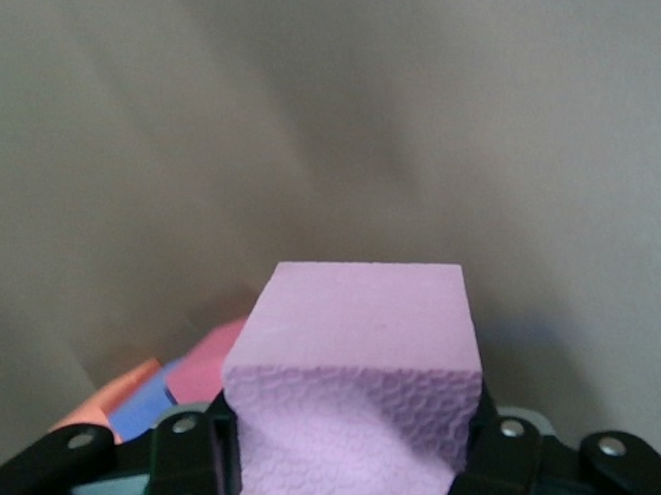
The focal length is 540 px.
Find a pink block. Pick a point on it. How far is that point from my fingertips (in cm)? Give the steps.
Where the fingertips would meet: pixel (362, 394), depth ≈ 16.4 cm
Pink block: pixel (354, 366), depth ≈ 12.2 cm
Ahead = object depth − fingertip depth = 12.2 − 16.4 = -4.2 cm
Right of the fingertips ≈ 0.1 cm
Down from the fingertips ≈ -2.2 cm
Distance = √(ahead² + right² + down²) = √((-4.2)² + 0.1² + (-2.2)²) = 4.7 cm
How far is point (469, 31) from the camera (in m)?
0.284
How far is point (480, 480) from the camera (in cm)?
9.1
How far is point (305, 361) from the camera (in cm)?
12.4
